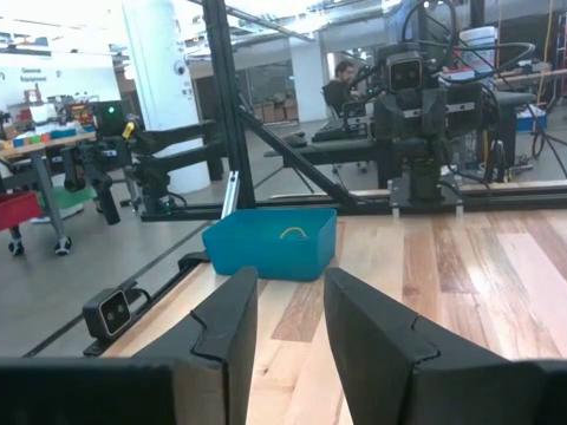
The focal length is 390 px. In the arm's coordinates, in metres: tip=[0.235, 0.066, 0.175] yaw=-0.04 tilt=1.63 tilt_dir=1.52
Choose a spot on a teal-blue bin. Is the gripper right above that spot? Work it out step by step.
Teal-blue bin: pixel (279, 241)
Spot straight below the gripper: below the image
Offset right in the image ≈ 0.004 m
Offset up in the image ≈ 0.386 m
Image right, in the arm's axes = (cos(yaw), sin(yaw)) = (cos(-0.04), sin(-0.04)) = (0.999, -0.040)
Image up, in the arm's axes = (-sin(yaw), cos(yaw)) = (0.040, 0.999)
Move = offset right × image right + offset up × image up = 0.004 × (0.999, -0.040) + 0.386 × (0.040, 0.999) = (0.019, 0.385) m
Target = tip + move = (0.235, 0.066) + (0.019, 0.385) = (0.254, 0.451) m
Length of the move = √(0.019² + 0.385²) = 0.385 m
Lined up (within 0.02 m)? 0.385 ≥ 0.02, so no
